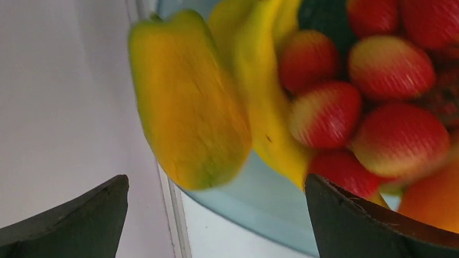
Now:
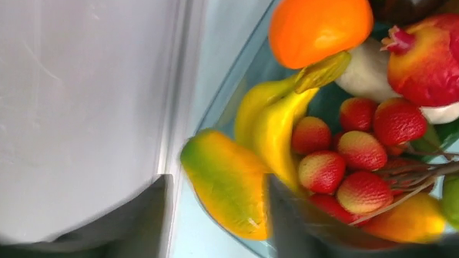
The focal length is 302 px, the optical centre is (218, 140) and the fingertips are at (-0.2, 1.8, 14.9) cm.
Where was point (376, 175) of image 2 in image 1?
[416, 105]
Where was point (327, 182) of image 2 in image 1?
[334, 133]
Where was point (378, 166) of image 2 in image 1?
[419, 90]
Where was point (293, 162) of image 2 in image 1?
[287, 106]
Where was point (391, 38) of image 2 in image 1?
out of view
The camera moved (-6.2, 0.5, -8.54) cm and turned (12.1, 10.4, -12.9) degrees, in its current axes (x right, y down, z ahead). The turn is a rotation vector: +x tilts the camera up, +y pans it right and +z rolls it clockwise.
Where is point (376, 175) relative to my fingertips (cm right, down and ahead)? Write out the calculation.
Same point in image 1: (416, 105)
Lens distortion: small
With the camera's turn undone = (416, 105) rotated by (-12.1, -10.4, 12.9) degrees = (343, 205)
Parallax in x = 343 - 376 = -33 px
Pixels from centre = 343 - 218 = 125 px
Depth = (focal length * move right - pixels from centre * move ahead) / parallax = (302 * (-6.2) - 125 * (-8.54)) / (-33) = (-1872.4 - (-1067.5)) / (-33) = -804.9 / (-33) = 24.4 cm
Right of the camera = (x - centre x) * depth / focal length = (376 - 218) * 24.4 / 302 = 12.8 cm
Down from the camera = (y - centre y) * depth / focal length = (175 - 140) * 24.4 / 302 = 2.8 cm
Offset = (right, down, depth) - fingertips = (12.8, 2.8, 24.4) - (-0.2, 1.8, 14.9) = (13.0, 1.0, 9.5) cm
Is that point where the fingertips would close? no
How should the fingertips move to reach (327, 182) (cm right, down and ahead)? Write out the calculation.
Same point in image 1: (334, 133)
Lens distortion: small
With the camera's turn undone = (334, 133) rotated by (-12.1, -10.4, 12.9) degrees = (269, 215)
Parallax in x = 269 - 327 = -58 px
Pixels from centre = 269 - 218 = 51 px
Depth = (focal length * move right - pixels from centre * move ahead) / parallax = (302 * (-6.2) - 51 * (-8.54)) / (-58) = (-1872.4 - (-435.54)) / (-58) = -1436.86 / (-58) = 24.8 cm
Right of the camera = (x - centre x) * depth / focal length = (327 - 218) * 24.8 / 302 = 9.0 cm
Down from the camera = (y - centre y) * depth / focal length = (182 - 140) * 24.8 / 302 = 3.4 cm
Offset = (right, down, depth) - fingertips = (9.0, 3.4, 24.8) - (-0.2, 1.8, 14.9) = (9.2, 1.6, 9.9) cm
Is that point where the fingertips would close? no
